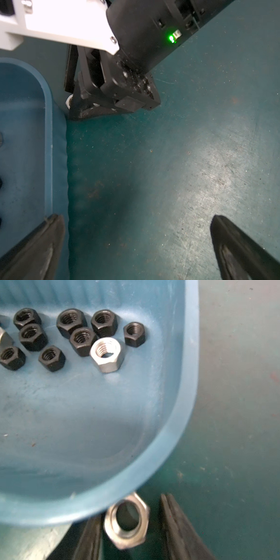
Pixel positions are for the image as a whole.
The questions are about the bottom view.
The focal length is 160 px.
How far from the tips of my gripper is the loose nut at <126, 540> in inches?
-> 0.6 in.
